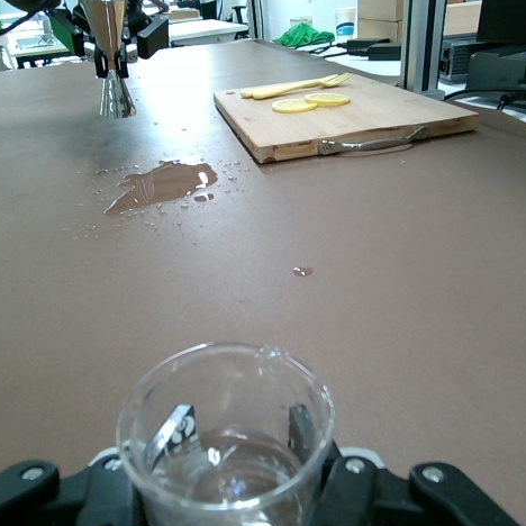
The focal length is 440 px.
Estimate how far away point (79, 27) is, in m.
0.501
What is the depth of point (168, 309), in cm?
23.7
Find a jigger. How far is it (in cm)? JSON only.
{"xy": [115, 65], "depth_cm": 49.0}
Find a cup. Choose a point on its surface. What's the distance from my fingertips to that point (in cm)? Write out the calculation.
Where the fingertips would meet: at (246, 427), depth ≈ 16.4 cm
Cup: at (228, 436), depth ≈ 13.8 cm
Ahead = object depth - fingertip depth = 13.8 - 16.4 = -2.6 cm
Right of the fingertips ≈ -0.4 cm
Down from the fingertips ≈ -0.7 cm
Distance = sqrt(ahead^2 + right^2 + down^2) = sqrt((-2.6)^2 + (-0.4)^2 + (-0.7)^2) = 2.7 cm
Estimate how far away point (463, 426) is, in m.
0.159
